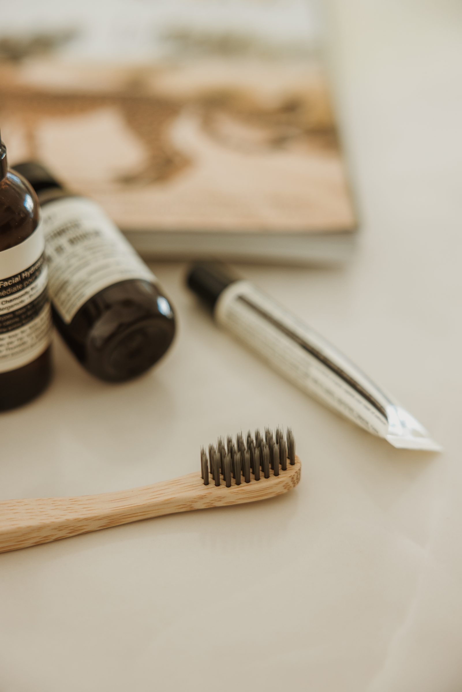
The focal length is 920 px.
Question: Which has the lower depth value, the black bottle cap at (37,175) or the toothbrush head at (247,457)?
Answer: The toothbrush head.

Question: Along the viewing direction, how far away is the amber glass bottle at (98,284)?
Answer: About 31 centimetres.

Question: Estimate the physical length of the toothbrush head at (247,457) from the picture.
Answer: About 3 centimetres.

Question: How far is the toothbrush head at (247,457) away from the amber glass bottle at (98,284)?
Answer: About 8 centimetres.

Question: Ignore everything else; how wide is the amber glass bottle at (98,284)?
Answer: About 4 centimetres.

